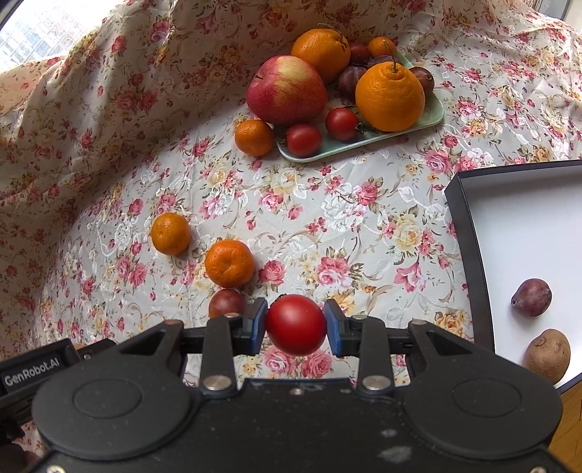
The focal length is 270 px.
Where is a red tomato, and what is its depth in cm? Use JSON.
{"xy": [295, 324], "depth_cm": 11.4}
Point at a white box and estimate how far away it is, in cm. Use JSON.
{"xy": [524, 233], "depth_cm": 19.7}
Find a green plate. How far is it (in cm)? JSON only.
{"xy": [435, 116], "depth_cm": 24.6}
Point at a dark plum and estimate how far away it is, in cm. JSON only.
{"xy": [226, 303], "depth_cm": 21.6}
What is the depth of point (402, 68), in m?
0.194
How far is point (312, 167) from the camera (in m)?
0.264
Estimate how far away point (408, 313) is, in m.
0.209
